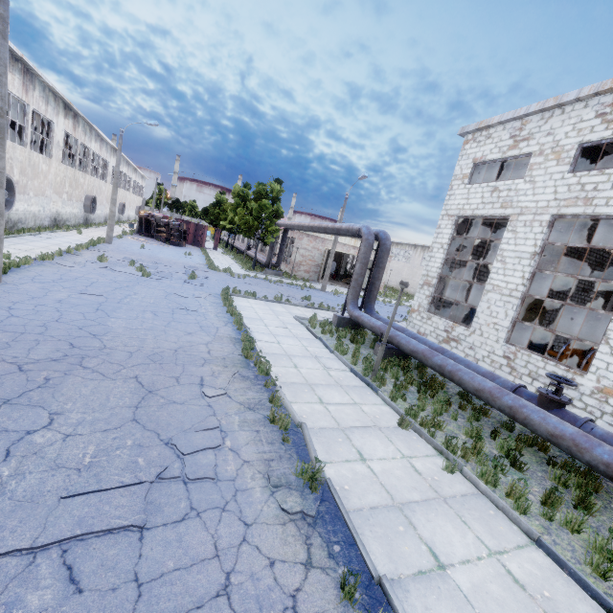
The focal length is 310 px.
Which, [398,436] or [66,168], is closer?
[398,436]

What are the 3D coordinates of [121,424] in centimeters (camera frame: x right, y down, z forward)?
(-316, 201, 522)

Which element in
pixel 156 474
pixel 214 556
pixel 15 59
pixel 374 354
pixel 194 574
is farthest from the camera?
pixel 15 59

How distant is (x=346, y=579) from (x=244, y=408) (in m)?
3.63

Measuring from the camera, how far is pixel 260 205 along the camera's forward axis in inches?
1152

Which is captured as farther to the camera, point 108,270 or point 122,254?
point 122,254

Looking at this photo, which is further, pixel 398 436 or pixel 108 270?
pixel 108 270

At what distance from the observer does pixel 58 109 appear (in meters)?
23.2

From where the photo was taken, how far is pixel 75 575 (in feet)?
9.95

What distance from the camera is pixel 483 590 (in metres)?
3.89

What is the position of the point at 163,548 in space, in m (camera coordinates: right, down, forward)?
(-1.62, 2.74, 3.47)

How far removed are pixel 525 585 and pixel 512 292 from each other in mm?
10768

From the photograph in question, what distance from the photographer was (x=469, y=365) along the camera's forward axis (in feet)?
32.6

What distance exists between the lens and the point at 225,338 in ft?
33.6

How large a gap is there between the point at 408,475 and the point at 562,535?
2.58 metres

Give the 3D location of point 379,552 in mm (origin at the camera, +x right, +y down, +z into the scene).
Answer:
(972, 3259, 4066)

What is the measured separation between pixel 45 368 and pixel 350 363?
8400mm

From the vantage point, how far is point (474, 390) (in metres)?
8.47

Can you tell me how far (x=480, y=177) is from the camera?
54.5 feet

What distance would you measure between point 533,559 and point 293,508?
3676 mm

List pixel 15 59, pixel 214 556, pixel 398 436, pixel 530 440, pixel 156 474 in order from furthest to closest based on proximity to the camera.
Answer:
pixel 15 59
pixel 530 440
pixel 398 436
pixel 156 474
pixel 214 556

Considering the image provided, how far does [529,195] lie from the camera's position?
12336 mm

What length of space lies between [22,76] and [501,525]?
29.3m
